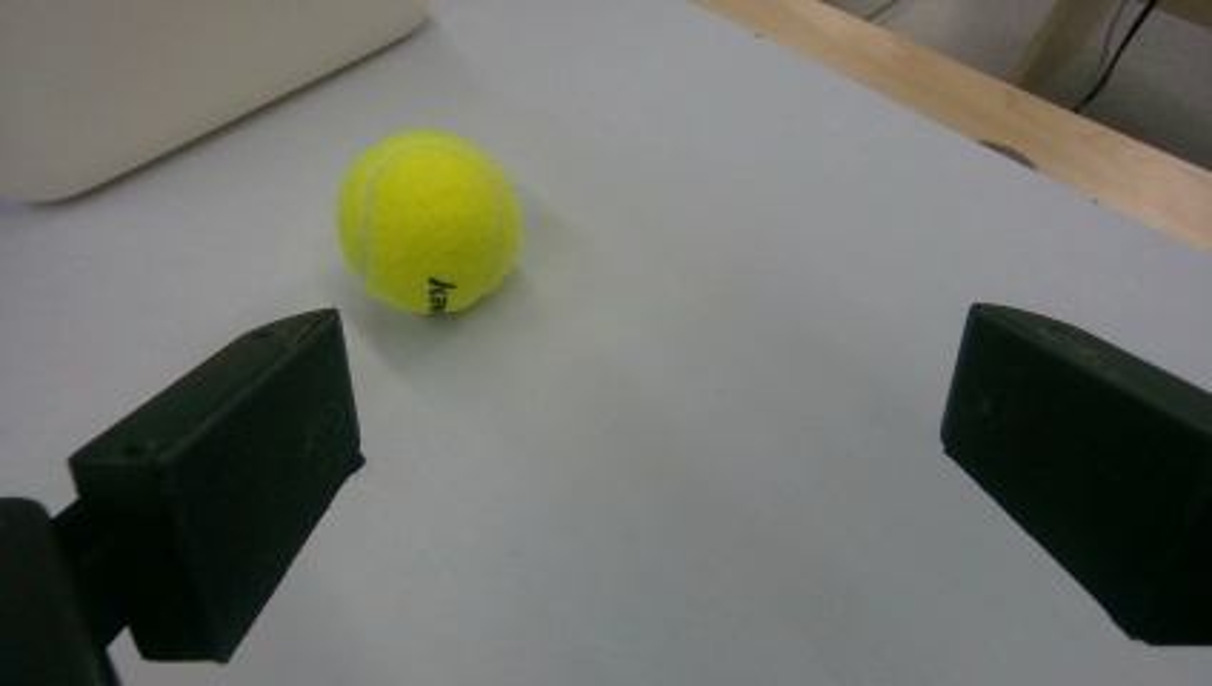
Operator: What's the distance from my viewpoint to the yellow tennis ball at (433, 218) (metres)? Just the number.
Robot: 0.204
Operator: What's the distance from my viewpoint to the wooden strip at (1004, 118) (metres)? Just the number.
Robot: 0.363
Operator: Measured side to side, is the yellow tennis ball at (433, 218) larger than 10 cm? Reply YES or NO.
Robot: NO.
